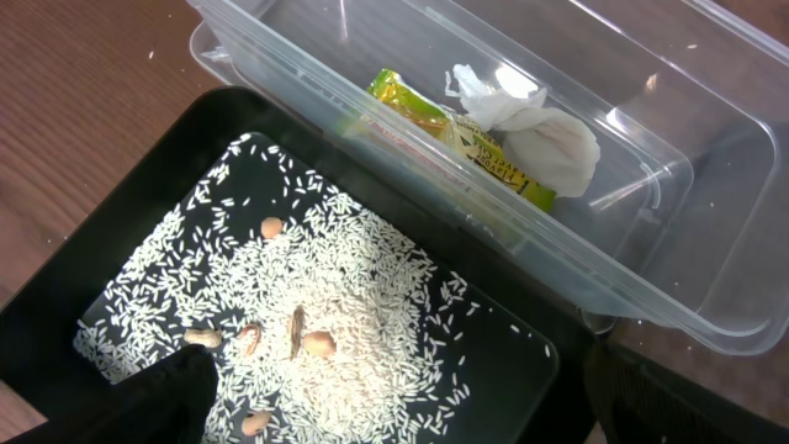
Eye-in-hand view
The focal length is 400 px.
Say the move that gets the fingers lined up with the black tray located at (44, 371). Give it in cm. Tell me briefly.

Just 18.5 centimeters left and 9.0 centimeters down.

Tool tip moves 14 centimeters along its heading. Still short of the black tray located at (44, 371) afterwards?

Nope

